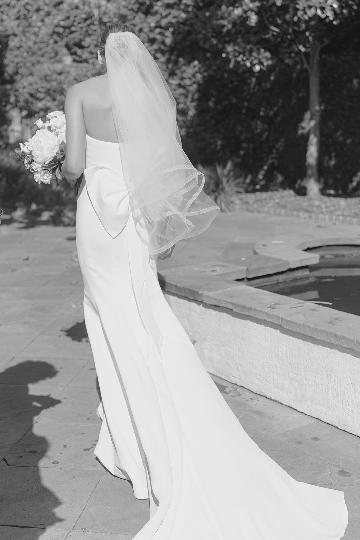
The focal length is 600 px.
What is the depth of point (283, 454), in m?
3.236
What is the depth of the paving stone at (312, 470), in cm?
304.1
